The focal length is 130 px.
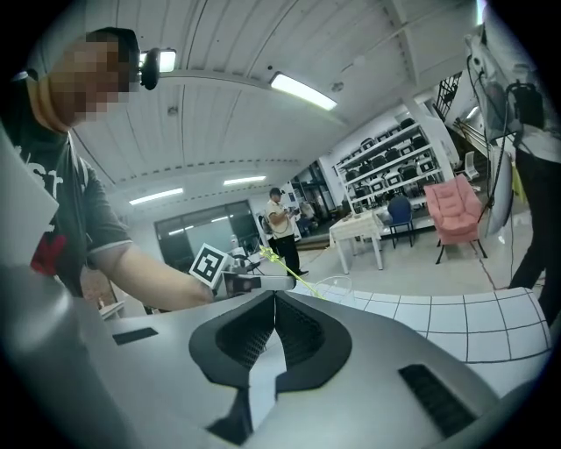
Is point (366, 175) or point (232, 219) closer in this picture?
point (366, 175)

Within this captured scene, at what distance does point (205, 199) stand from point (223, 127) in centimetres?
305.2

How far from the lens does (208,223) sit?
4.381 m

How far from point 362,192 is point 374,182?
1.319ft

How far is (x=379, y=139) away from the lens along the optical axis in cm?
198.6

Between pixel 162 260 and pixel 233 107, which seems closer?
pixel 233 107

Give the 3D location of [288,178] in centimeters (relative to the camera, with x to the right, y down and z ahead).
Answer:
(40.2, -178.9, 498.7)

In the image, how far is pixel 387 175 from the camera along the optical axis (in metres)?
1.995

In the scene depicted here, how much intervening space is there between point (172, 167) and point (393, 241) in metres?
4.360

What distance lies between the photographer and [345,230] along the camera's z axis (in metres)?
1.700

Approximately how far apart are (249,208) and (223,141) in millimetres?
3228

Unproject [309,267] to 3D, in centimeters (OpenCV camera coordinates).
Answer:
(68.2, 94.4, 276.7)

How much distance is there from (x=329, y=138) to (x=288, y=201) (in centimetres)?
291.1

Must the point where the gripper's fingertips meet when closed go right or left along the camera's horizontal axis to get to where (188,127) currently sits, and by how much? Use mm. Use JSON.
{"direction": "left", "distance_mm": 1366}

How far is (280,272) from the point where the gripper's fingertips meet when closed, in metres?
3.200

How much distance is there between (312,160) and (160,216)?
5393 mm

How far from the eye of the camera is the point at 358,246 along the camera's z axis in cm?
268.0

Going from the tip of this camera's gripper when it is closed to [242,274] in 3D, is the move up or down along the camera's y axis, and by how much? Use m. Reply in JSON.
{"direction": "down", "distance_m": 0.036}

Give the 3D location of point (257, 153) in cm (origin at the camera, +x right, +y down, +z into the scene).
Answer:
(-51.3, -173.3, 297.3)

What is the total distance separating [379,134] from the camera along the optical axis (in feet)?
6.386

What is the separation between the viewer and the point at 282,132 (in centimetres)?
250.1

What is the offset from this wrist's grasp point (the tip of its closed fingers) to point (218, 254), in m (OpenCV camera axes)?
(-0.101, 0.002, 0.118)

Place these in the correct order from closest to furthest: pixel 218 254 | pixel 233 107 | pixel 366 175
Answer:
pixel 218 254, pixel 233 107, pixel 366 175

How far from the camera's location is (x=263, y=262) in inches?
177.48

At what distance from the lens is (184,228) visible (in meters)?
3.948

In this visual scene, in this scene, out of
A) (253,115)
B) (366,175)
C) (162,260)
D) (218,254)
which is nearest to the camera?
(218,254)

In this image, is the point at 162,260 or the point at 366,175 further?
the point at 162,260
